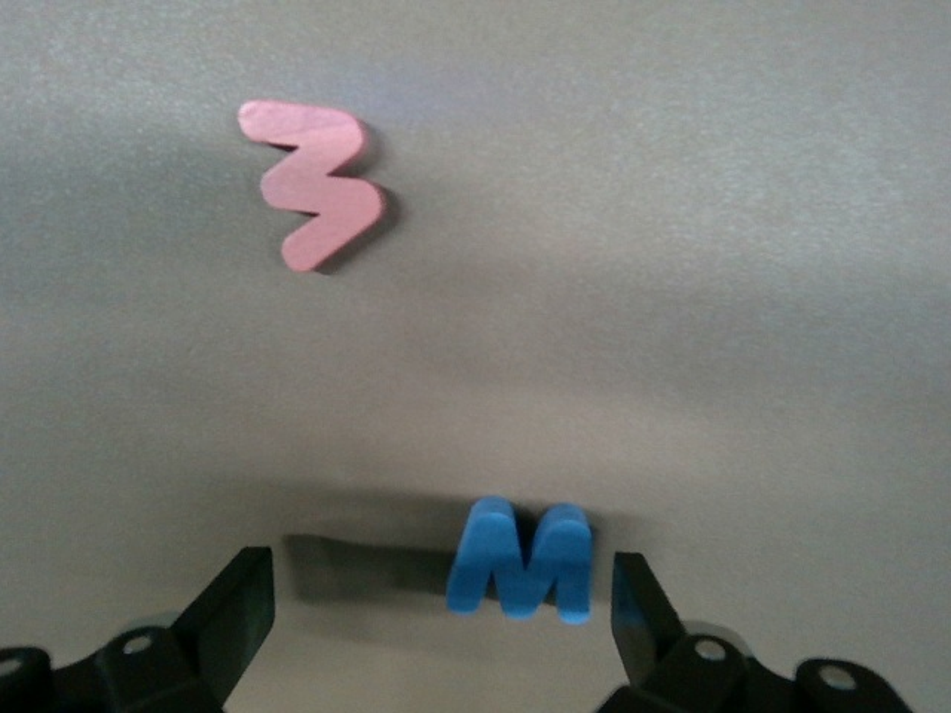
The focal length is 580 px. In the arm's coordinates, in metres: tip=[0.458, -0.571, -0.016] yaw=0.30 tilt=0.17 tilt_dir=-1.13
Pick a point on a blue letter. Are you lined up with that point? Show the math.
Blue letter: at (491, 553)
Where the gripper would land: (443, 580)
Error right in the image ≈ 0.014 m
Error up in the image ≈ 0.018 m
Image right, in the arm's axes = (cos(yaw), sin(yaw)) = (cos(0.30), sin(0.30)) = (0.955, 0.296)
Image up, in the arm's axes = (-sin(yaw), cos(yaw)) = (-0.296, 0.955)
Move = error right × image right + error up × image up = 0.014 × (0.955, 0.296) + 0.018 × (-0.296, 0.955) = (0.008, 0.021) m
Target = tip + move = (0.458, -0.571) + (0.008, 0.021) = (0.466, -0.550) m
Distance to move = √(0.008² + 0.021²) = 0.022 m
Lined up (within 0.02 m)? 0.022 ≥ 0.02, so no
